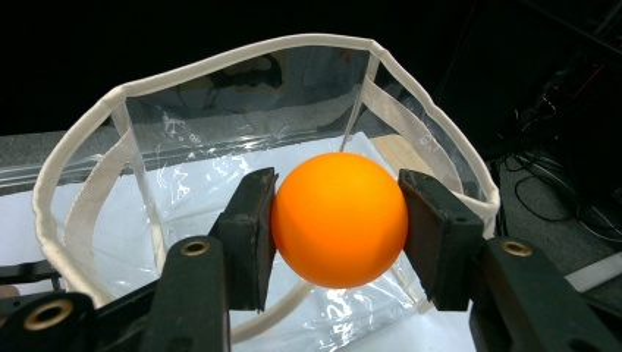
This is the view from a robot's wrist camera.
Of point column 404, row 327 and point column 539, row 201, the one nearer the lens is point column 404, row 327.
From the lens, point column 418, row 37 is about 121 cm away.
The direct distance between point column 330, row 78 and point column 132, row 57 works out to 96 cm.
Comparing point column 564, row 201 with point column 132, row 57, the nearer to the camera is point column 132, row 57.
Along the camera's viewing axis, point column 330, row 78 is 32 cm out.
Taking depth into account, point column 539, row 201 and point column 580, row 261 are 29 cm apart.
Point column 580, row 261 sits 123 cm from the camera.
